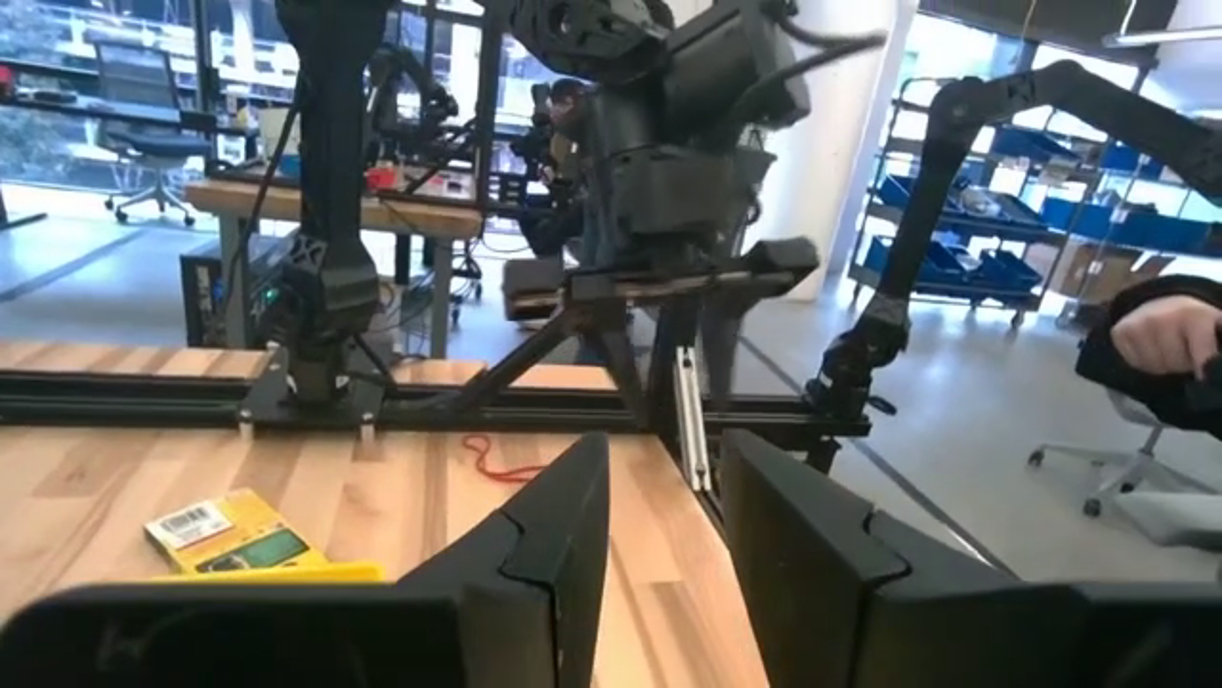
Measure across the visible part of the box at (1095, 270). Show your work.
Real size ≈ 41.6 cm
Endpoints: (1089, 303), (1100, 251)
Apparent size = √((1100 − 1089)² + (303 − 251)²) = 53 px
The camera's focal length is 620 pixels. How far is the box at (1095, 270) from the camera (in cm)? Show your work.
Distance = focal length × real size ÷ apparent size = 620 × 41.6 ÷ 53 = 486.6 cm
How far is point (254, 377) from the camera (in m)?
0.686
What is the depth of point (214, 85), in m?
3.625
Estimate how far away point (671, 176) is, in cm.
32.2
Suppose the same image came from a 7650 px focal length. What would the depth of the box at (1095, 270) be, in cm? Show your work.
Distance = focal length × real size ÷ apparent size = 7650 × 41.6 ÷ 53 = 6004.5 cm
